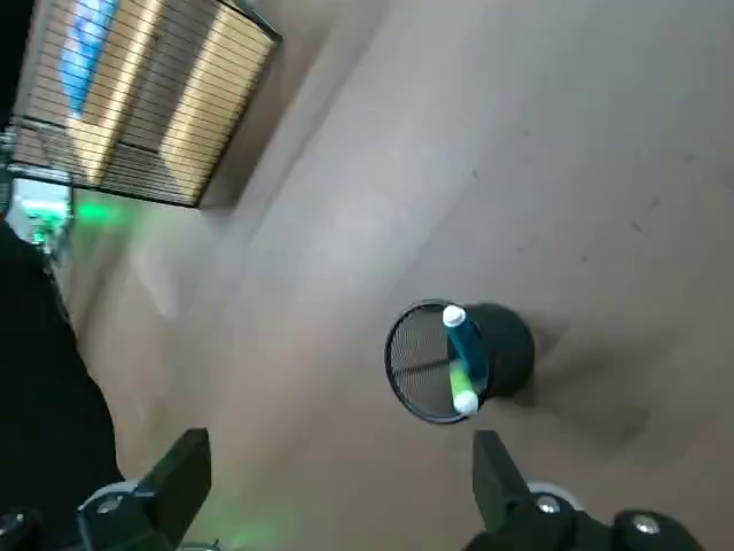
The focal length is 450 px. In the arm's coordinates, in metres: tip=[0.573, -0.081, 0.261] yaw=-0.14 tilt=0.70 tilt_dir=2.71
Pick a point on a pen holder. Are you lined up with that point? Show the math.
Pen holder: pixel (505, 350)
Where the gripper would land if lowered vertically: (561, 360)
Error right in the image ≈ -0.026 m
Error up in the image ≈ 0.012 m
Image right, in the arm's axes = (cos(yaw), sin(yaw)) = (cos(-0.14), sin(-0.14)) = (0.990, -0.140)
Image up, in the arm's axes = (-sin(yaw), cos(yaw)) = (0.140, 0.990)
Move = error right × image right + error up × image up = -0.026 × (0.990, -0.140) + 0.012 × (0.140, 0.990) = (-0.024, 0.016) m
Target = tip + move = (0.573, -0.081) + (-0.024, 0.016) = (0.549, -0.065) m
Length of the move = √((-0.024)² + 0.016²) = 0.029 m
Lined up (within 0.02 m)? 0.029 ≥ 0.02, so no
